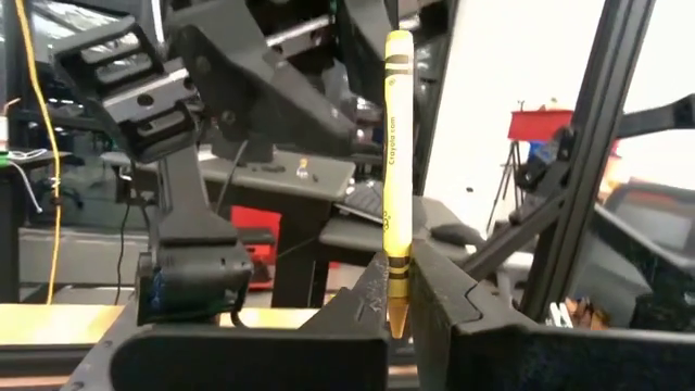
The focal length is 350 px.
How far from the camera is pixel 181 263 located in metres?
0.27

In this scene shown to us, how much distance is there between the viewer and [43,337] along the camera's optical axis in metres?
0.35

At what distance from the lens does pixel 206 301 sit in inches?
11.05

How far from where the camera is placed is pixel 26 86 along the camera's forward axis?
1941 mm

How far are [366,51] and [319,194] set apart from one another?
1.705ft

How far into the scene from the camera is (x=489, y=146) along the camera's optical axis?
2960 millimetres

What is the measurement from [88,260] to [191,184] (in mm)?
2281

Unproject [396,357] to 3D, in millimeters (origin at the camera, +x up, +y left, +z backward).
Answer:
(-179, -52, -394)

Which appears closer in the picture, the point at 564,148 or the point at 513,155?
the point at 564,148

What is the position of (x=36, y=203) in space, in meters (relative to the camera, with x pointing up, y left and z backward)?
(-0.023, 1.534, -1.697)

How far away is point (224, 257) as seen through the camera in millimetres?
293

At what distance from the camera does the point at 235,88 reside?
0.14 meters

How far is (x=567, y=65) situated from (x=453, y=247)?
2637mm

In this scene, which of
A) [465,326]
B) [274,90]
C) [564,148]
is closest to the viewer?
[465,326]

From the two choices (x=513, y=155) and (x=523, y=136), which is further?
(x=513, y=155)

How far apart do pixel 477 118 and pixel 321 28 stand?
3.10 m

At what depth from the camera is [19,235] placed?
1.63 metres

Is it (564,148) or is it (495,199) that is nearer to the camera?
(564,148)

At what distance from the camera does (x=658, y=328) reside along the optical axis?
0.46 metres

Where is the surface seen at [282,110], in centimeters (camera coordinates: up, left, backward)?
(3.1, 2.4, -12.4)

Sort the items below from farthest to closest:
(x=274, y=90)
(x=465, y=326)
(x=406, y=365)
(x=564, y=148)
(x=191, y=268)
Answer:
1. (x=406, y=365)
2. (x=564, y=148)
3. (x=191, y=268)
4. (x=274, y=90)
5. (x=465, y=326)

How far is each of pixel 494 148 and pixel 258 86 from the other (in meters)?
3.09

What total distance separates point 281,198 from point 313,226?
7.9cm
